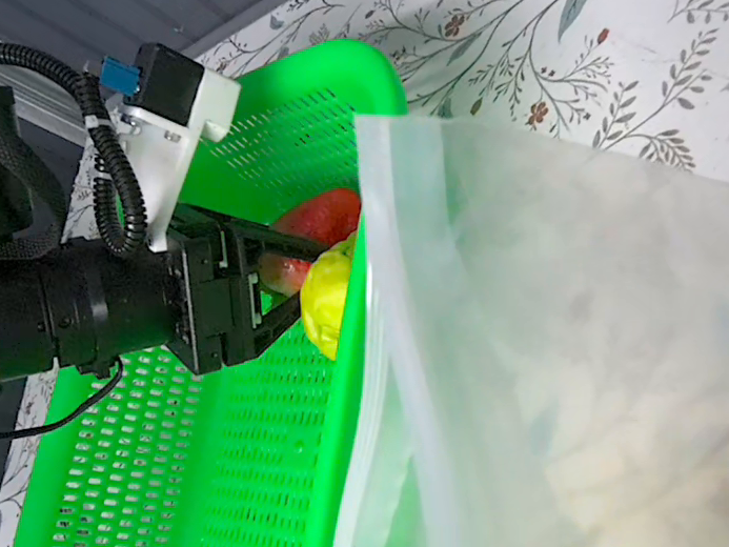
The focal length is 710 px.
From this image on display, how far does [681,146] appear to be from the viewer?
320mm

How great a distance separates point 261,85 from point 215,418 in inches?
8.39

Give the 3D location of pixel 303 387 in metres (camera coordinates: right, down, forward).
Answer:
(-0.036, 0.068, 0.454)

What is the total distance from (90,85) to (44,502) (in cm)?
24.0

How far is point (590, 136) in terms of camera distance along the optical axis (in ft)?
1.178

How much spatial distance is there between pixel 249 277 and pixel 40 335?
3.80 inches

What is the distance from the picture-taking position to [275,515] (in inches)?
17.10

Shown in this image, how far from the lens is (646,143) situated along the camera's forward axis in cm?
33.3

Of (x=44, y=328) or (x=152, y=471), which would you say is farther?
(x=152, y=471)

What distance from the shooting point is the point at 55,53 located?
2.744 feet

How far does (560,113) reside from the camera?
378mm

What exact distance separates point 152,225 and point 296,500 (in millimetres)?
172

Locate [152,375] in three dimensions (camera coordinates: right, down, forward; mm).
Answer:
(-136, 64, 489)

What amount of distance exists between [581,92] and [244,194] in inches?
9.57

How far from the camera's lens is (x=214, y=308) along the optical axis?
14.28 inches

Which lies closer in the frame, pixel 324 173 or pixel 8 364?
pixel 8 364

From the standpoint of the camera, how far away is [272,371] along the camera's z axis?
1.568ft

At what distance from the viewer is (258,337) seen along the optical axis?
15.26 inches

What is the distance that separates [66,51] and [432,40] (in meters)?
0.518

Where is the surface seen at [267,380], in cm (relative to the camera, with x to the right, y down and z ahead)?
(-6.1, 6.7, 47.9)
